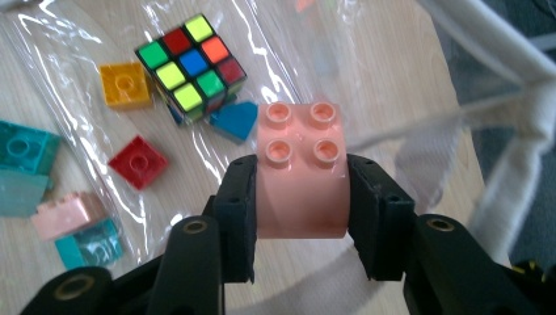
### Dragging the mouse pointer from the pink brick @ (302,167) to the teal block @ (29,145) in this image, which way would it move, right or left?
Left

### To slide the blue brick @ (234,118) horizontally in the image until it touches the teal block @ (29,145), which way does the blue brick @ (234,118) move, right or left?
Left

